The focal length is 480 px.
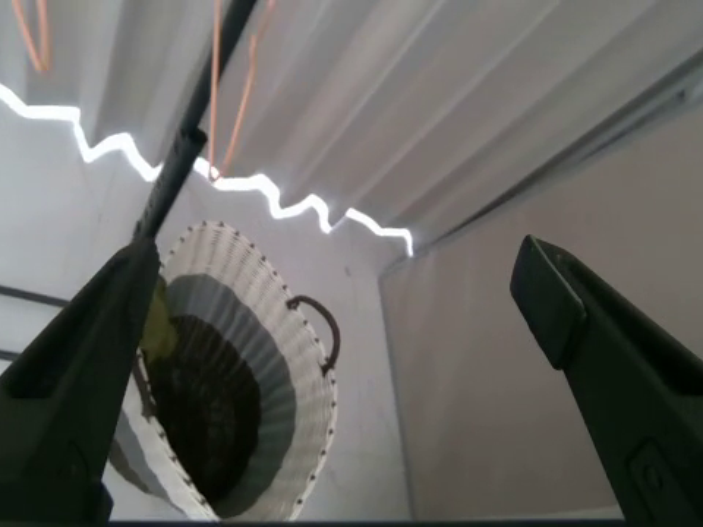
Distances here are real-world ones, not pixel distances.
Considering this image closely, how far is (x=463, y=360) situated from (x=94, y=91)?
1.23 meters

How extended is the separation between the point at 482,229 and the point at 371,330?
478 millimetres

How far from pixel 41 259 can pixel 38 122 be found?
16.69 inches

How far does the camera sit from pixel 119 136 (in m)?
1.30

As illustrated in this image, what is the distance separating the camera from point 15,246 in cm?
103.7

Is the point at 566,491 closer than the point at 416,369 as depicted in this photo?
Yes

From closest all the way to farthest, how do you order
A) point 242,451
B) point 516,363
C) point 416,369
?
point 242,451 → point 516,363 → point 416,369

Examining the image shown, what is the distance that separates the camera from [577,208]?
122.2 cm

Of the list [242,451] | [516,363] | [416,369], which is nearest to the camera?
[242,451]

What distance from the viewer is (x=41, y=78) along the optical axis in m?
1.13

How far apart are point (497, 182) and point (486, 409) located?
724 millimetres

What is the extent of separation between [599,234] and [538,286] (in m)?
1.11

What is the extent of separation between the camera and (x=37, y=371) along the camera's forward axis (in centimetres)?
12.2

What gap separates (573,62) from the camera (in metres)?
1.22

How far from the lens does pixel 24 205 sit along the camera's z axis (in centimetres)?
108.9

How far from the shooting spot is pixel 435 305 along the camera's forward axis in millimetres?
1490

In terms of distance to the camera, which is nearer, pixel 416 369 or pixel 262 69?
pixel 262 69

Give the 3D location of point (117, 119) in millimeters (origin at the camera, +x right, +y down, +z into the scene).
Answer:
(-646, -400, 1243)

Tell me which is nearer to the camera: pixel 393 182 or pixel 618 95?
pixel 618 95

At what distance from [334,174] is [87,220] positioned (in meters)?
0.74

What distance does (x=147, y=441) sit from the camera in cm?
68.7

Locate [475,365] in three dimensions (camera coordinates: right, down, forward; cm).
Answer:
(33.5, 27.9, 132.3)

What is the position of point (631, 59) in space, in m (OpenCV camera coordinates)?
(0.692, -0.507, 1.233)
